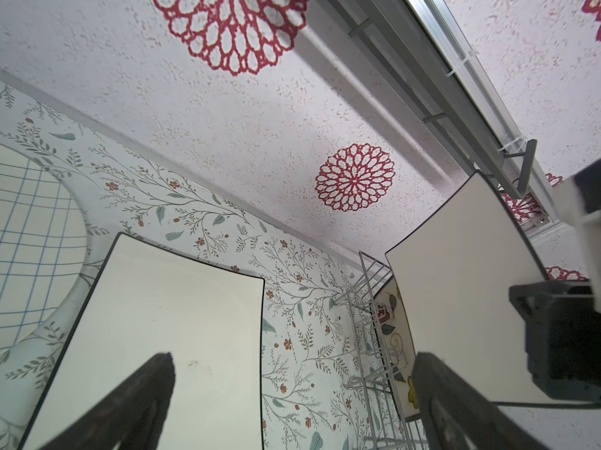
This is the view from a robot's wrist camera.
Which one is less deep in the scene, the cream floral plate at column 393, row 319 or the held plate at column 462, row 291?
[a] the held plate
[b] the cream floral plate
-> [a] the held plate
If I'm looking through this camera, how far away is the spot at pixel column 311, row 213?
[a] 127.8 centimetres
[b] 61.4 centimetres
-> [b] 61.4 centimetres
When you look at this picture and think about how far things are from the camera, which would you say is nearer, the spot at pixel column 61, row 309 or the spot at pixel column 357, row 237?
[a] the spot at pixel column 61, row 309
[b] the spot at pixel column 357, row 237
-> [a] the spot at pixel column 61, row 309
